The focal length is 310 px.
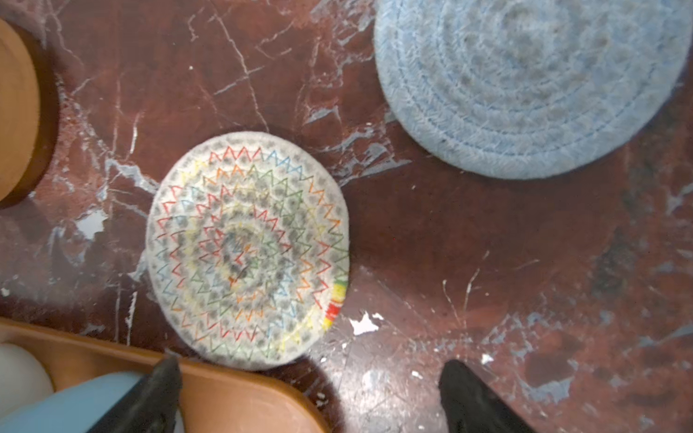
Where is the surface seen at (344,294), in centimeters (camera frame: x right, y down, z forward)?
(-0.2, 3.2, 14.4)

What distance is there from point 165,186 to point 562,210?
17.5 cm

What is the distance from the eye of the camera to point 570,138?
129 mm

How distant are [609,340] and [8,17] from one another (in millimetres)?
341

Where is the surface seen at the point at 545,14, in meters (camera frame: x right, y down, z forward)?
(0.075, -0.073, 0.127)

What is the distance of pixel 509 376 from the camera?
146 millimetres

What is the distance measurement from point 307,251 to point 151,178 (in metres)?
0.092

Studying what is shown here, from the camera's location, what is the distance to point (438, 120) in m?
0.133

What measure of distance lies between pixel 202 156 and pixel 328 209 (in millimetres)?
66

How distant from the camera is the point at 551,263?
140 mm

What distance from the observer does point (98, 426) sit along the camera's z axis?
6.4cm

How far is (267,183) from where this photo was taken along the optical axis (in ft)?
0.466

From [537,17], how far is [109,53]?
203mm

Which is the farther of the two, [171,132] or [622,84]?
[171,132]

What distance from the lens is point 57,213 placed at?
16.2 cm

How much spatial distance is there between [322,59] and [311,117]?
0.025m

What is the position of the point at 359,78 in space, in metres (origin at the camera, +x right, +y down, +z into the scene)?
(0.005, -0.059, 0.140)

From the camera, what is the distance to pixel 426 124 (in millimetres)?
133

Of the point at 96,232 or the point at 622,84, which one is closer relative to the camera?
the point at 622,84

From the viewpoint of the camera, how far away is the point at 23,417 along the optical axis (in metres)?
0.109
